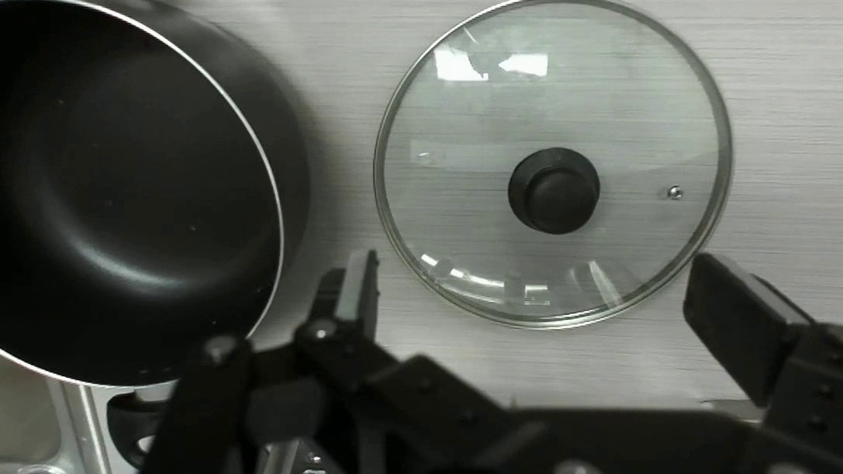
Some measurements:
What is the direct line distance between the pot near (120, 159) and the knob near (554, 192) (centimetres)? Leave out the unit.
32.4
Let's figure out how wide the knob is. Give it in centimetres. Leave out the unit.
5.7
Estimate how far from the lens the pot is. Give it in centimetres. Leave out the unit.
43.5
